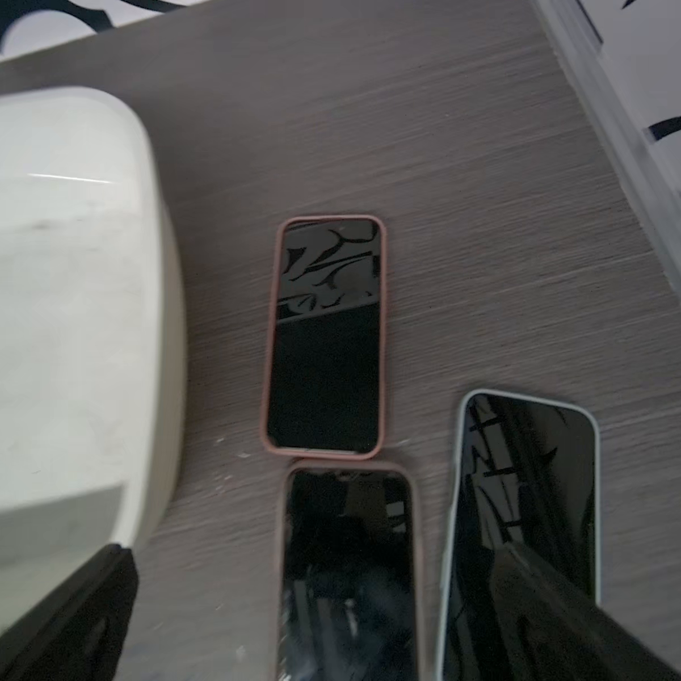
1. Need to know: does aligning with the pale-cased phone at pixel (525, 501) require a leftward move of the jaws?
no
